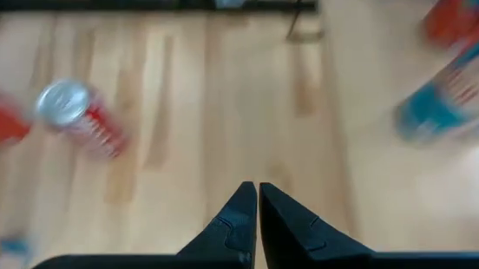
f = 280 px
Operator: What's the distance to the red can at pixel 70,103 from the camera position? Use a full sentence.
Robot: The red can at pixel 70,103 has a depth from the camera of 11.7 inches.
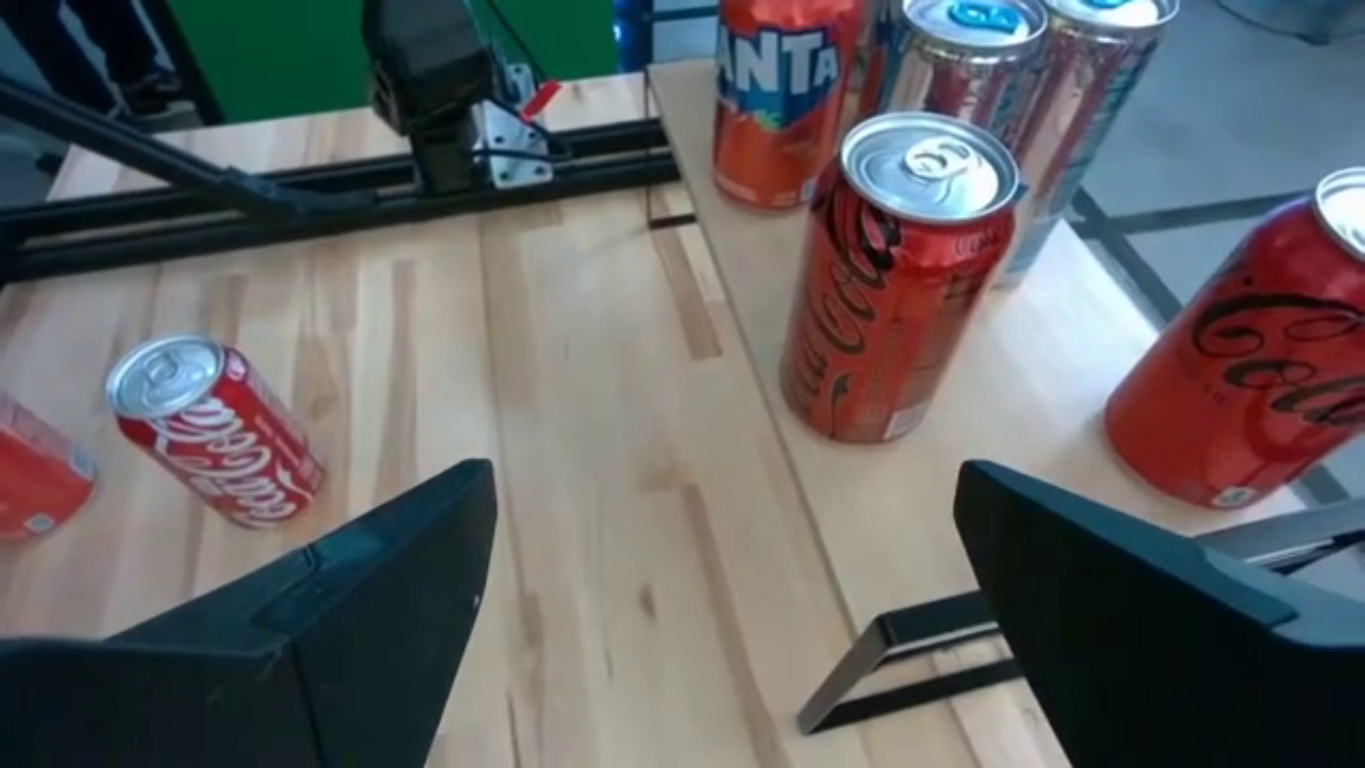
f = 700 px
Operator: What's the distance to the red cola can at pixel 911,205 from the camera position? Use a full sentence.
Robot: The red cola can at pixel 911,205 has a depth from the camera of 7.9 inches.
